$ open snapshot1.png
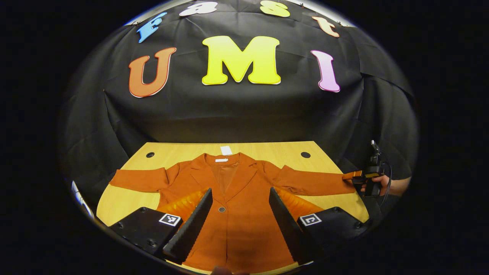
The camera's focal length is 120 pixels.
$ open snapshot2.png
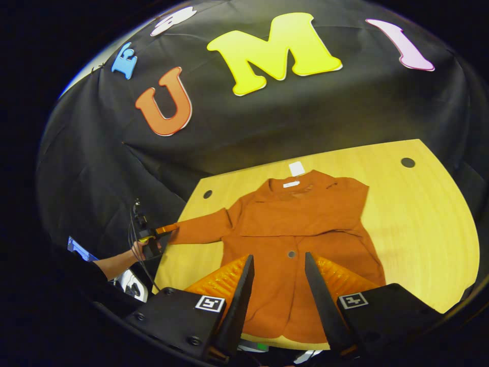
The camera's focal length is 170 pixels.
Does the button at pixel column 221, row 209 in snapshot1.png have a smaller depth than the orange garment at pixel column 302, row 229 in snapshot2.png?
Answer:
yes
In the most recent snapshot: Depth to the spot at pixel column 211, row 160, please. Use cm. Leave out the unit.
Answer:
75.9
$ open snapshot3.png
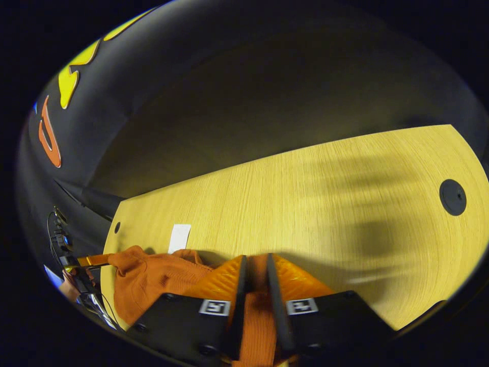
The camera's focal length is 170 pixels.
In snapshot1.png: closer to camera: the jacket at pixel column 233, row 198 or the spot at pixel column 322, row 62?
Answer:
jacket at pixel column 233, row 198
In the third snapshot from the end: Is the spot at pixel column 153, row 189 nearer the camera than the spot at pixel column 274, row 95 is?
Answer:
yes
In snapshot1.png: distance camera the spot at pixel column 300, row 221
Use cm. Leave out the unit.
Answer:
6.1
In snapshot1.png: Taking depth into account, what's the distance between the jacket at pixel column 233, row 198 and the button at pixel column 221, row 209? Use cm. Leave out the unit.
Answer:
5.6
